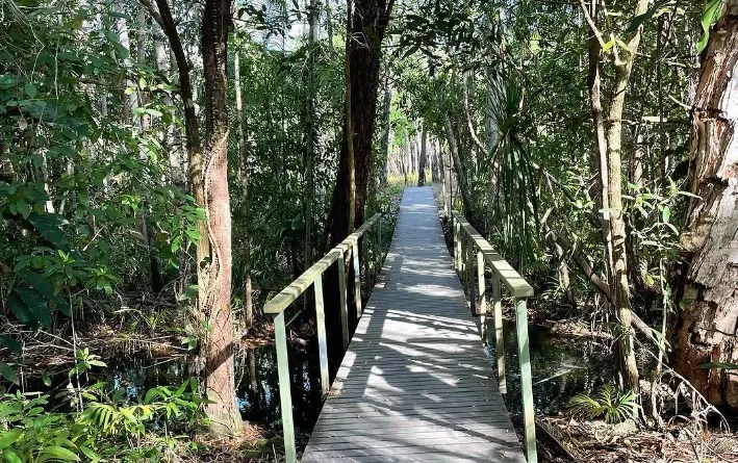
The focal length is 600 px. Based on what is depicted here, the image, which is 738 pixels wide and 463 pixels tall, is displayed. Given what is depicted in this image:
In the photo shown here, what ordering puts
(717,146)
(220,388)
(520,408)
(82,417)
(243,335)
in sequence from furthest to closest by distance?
(243,335)
(520,408)
(220,388)
(717,146)
(82,417)

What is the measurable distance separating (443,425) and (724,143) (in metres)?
2.35

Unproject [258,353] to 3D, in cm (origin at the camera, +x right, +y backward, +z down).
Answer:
(-130, -714, 144)

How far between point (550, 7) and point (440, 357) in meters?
3.38

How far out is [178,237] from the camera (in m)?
3.41

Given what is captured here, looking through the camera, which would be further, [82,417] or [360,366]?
[360,366]

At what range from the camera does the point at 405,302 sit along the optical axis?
5879 millimetres

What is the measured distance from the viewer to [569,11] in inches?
248

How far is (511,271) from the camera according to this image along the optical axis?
3.29 m

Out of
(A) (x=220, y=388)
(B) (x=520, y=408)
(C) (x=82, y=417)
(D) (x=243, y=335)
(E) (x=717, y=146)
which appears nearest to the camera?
(C) (x=82, y=417)

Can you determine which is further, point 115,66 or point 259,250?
point 259,250

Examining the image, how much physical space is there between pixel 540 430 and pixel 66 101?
3.46 meters

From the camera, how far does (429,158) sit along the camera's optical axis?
42.6m

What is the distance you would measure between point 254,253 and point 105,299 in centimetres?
201

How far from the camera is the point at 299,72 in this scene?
7.72m

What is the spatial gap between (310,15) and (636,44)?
10.7ft

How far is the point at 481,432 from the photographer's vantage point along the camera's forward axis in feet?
10.1

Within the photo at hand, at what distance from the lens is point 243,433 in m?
4.44

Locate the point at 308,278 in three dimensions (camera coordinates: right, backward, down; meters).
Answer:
(-0.34, -3.45, 0.27)

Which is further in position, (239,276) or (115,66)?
(239,276)

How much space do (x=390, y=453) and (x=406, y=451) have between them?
0.08 m

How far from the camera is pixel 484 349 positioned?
4.33 metres

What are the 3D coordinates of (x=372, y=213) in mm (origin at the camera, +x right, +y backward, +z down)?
(52, -10133, -297)
